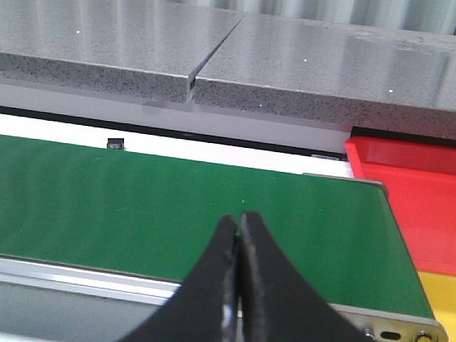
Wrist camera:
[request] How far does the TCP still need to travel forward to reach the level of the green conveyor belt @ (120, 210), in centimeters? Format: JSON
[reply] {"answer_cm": 16.8}
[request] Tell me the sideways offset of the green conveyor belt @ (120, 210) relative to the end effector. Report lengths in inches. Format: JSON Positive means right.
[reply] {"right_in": -3.6}
